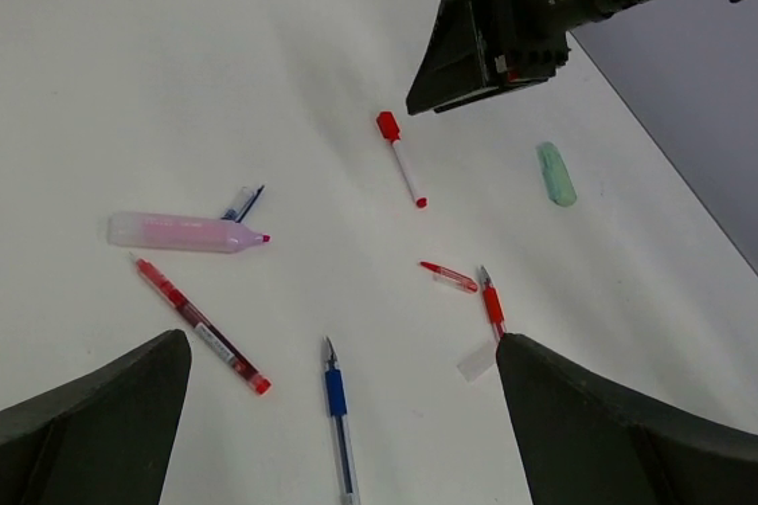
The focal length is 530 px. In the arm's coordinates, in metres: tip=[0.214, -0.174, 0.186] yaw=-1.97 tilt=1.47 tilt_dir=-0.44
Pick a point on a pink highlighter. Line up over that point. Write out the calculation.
Pink highlighter: at (131, 230)
Where the gripper would land: (234, 488)
Error right in the picture: about -0.088 m
Error up in the picture: about 0.150 m
Picture right, in the arm's axes = (cos(yaw), sin(yaw)) = (cos(-1.97), sin(-1.97)) = (-0.389, -0.921)
Picture up, in the arm's axes = (-sin(yaw), cos(yaw)) = (0.921, -0.389)
Move = error right * picture right + error up * picture up = -0.088 * (-0.389, -0.921) + 0.150 * (0.921, -0.389) = (0.172, 0.023) m
Goal = tip + move = (0.214, -0.174) + (0.172, 0.023) = (0.386, -0.151) m
Distance to move = sqrt(0.172^2 + 0.023^2) = 0.174 m
Lined up to begin with (within 0.02 m)? 0.174 >= 0.02, so no
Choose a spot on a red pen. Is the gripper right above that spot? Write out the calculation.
Red pen: at (489, 294)
Where the gripper would land: (234, 488)
Error right in the picture: about 0.183 m
Error up in the picture: about 0.165 m
Picture right, in the arm's axes = (cos(yaw), sin(yaw)) = (cos(-1.97), sin(-1.97)) = (-0.389, -0.921)
Picture up, in the arm's axes = (-sin(yaw), cos(yaw)) = (0.921, -0.389)
Move = error right * picture right + error up * picture up = 0.183 * (-0.389, -0.921) + 0.165 * (0.921, -0.389) = (0.081, -0.233) m
Goal = tip + move = (0.214, -0.174) + (0.081, -0.233) = (0.295, -0.407) m
Distance to move = sqrt(0.081^2 + (-0.233)^2) = 0.247 m
Lined up (within 0.02 m)? 0.247 >= 0.02, so no
